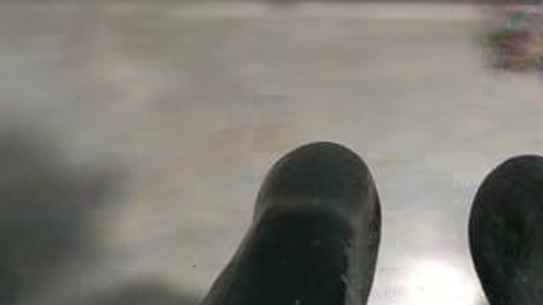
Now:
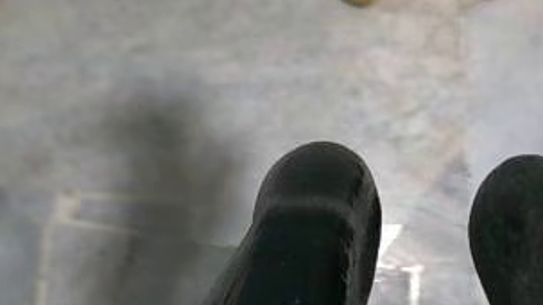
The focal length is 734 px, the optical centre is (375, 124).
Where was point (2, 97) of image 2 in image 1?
hidden
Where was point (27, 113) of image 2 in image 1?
hidden
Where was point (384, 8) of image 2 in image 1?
out of view
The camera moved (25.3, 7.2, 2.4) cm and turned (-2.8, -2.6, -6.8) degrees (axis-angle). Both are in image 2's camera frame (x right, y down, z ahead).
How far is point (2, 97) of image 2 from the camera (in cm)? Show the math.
Same point in image 1: hidden, so can't triangulate
Depth ≈ 65.0 cm
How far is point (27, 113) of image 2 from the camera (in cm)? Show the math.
Same point in image 1: hidden, so can't triangulate
Depth ≈ 65.0 cm
